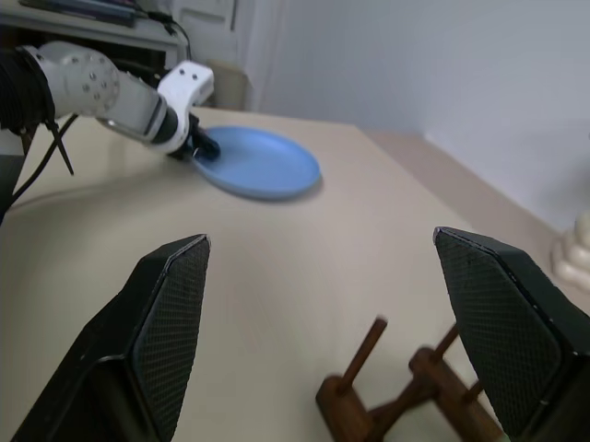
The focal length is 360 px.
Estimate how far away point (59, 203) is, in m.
0.37
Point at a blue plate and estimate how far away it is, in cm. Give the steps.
Location: (263, 165)
Opposite edges: (220, 155), (317, 179)
Size in the image = sqrt((317 - 220)^2 + (179 - 155)^2) = 100 px
True size ≈ 14.4 cm
Depth = focal length * true size / size in the image = 360 * 14.4 / 100 = 51.8 cm
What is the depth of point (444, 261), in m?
0.10
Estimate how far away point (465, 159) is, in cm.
78.5
